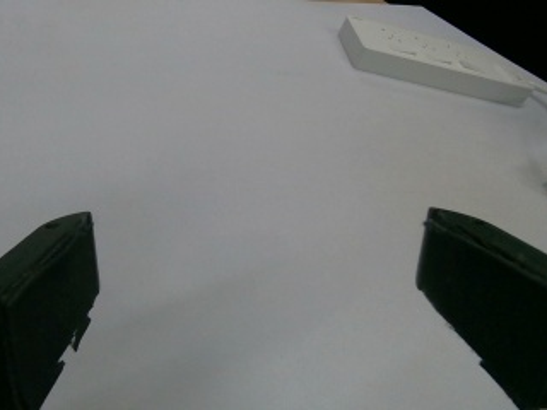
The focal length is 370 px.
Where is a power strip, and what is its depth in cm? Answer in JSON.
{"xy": [404, 55], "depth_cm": 39.5}
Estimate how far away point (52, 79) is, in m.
0.266
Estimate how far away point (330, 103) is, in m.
0.336
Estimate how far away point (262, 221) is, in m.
0.219
